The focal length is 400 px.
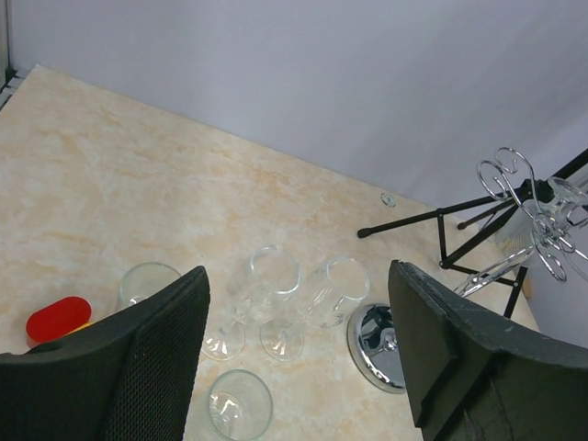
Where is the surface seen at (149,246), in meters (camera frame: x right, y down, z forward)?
(-0.205, 0.037, 0.567)

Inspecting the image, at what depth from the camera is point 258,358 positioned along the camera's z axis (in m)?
0.539

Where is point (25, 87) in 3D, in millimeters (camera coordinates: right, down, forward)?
(-430, -212, 639)

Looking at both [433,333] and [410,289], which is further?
[410,289]

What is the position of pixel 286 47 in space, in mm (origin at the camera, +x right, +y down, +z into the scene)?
(-13, -295, 674)

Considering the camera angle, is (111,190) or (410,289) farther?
(111,190)

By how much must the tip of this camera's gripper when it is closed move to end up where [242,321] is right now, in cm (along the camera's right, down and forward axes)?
(-7.7, 12.3, 41.5)

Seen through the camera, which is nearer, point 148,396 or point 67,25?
point 148,396

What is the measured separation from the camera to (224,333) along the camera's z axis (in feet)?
1.770

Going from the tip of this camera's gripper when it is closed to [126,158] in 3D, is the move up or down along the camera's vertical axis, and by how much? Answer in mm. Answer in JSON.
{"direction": "up", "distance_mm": 119}

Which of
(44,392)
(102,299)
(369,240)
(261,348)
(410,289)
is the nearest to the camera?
(44,392)

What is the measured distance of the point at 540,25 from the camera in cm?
65.6

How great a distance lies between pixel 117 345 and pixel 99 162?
61.4 cm

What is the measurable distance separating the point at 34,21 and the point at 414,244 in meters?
0.801

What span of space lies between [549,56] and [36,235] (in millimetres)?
871

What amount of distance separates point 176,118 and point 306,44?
0.278 metres

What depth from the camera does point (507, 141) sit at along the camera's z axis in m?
0.846

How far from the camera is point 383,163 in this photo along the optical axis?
882 millimetres

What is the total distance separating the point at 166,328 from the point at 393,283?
79 millimetres

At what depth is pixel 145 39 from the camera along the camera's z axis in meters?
0.656

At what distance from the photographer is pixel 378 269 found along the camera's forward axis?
2.484ft

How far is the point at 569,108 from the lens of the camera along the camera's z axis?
786 mm

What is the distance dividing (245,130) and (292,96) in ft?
0.397

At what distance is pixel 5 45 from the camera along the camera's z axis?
639 mm

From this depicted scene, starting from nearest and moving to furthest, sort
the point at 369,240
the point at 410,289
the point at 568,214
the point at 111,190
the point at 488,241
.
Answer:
the point at 410,289 < the point at 568,214 < the point at 111,190 < the point at 369,240 < the point at 488,241

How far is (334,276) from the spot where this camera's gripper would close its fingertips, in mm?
304

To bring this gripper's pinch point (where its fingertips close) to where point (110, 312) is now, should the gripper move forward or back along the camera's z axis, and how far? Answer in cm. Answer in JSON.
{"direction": "forward", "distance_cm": 33.9}
